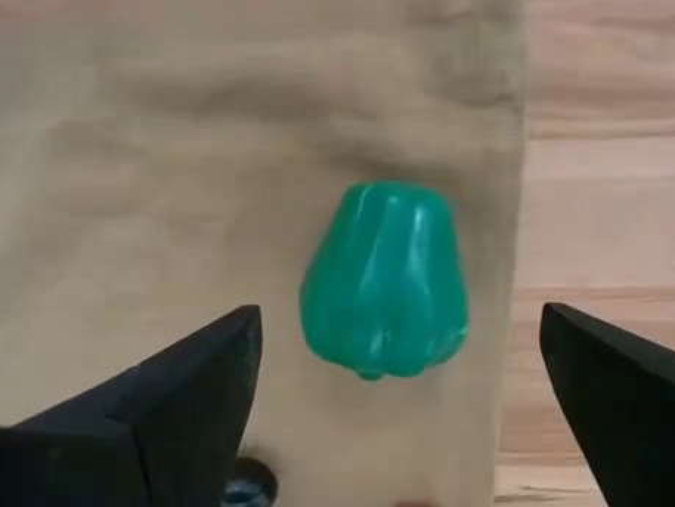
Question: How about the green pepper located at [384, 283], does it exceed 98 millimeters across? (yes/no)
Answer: no

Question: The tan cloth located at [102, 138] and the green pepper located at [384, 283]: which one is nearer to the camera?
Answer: the green pepper

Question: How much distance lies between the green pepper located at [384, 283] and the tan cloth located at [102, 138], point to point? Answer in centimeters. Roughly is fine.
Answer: 10 centimeters

